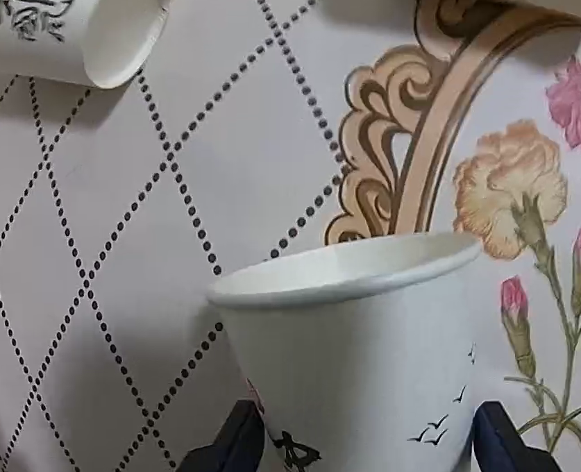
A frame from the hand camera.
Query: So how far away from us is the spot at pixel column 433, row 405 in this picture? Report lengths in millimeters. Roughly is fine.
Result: Somewhere near 84 millimetres.
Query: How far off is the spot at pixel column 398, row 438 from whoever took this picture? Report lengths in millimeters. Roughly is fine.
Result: Depth: 83 millimetres.
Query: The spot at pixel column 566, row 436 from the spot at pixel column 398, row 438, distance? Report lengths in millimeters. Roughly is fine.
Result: I get 100 millimetres.
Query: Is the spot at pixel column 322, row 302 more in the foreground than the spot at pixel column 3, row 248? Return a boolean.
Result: True
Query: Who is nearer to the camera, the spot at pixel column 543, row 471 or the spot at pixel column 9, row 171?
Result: The spot at pixel column 543, row 471 is in front.
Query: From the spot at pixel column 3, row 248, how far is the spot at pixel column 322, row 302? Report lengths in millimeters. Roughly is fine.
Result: Straight line: 174 millimetres.
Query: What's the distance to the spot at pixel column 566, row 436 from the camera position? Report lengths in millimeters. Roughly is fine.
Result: That's 128 millimetres.
